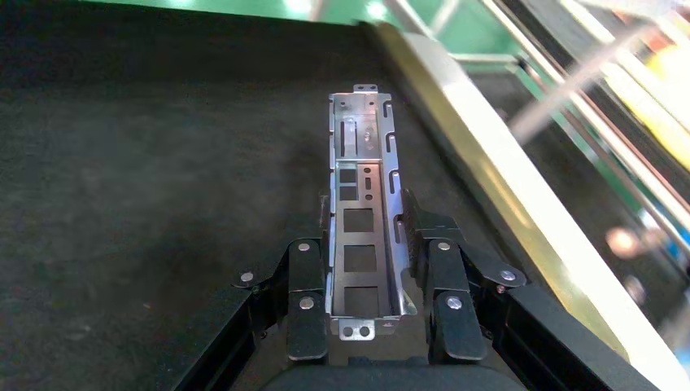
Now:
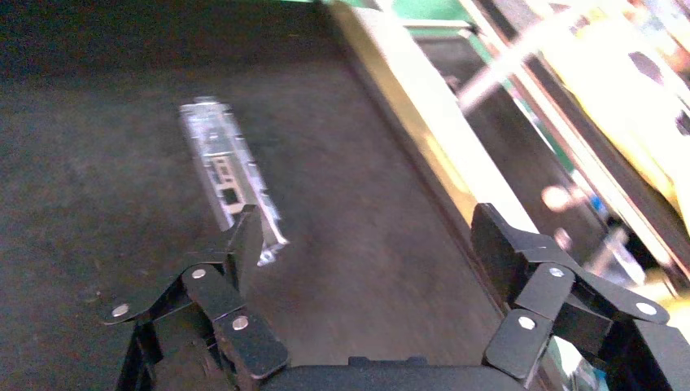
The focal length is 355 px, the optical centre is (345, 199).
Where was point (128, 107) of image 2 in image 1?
[153, 120]
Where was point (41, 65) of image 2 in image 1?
[69, 75]
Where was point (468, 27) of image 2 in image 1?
[515, 61]
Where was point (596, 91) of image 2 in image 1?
[675, 120]
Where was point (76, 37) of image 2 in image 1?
[108, 49]
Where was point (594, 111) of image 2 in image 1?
[673, 142]
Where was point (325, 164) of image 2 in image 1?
hidden
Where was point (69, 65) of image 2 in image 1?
[97, 76]
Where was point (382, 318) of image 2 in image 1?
hidden
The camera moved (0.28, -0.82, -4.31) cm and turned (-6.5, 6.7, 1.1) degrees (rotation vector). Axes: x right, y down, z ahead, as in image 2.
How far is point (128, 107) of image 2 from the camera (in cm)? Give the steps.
Match in image 1: (153, 120)
Lens distortion: small
With the camera's turn undone = (153, 120) rotated by (6.5, -6.7, -1.1) degrees = (85, 73)
Disparity in x = 85 - 128 = -43 px
Pixels from centre = 85 - 345 = -260 px
Depth = (focal length * move right - pixels from centre * move ahead) / disparity = (355 * 0.28 - (-260) * (-4.31)) / (-43) = (99.4 - 1120.6) / (-43) = -1021.2 / (-43) = 23.7 cm
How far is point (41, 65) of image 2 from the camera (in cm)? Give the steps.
Match in image 1: (69, 75)
Lens distortion: small
With the camera's turn undone = (69, 75) rotated by (6.5, -6.7, -1.1) degrees = (-25, 17)
Disparity in x = -25 - 41 = -66 px
Pixels from centre = -25 - 345 = -370 px
Depth = (focal length * move right - pixels from centre * move ahead) / disparity = (355 * 0.28 - (-370) * (-4.31)) / (-66) = (99.4 - 1594.7) / (-66) = -1495.3 / (-66) = 22.7 cm
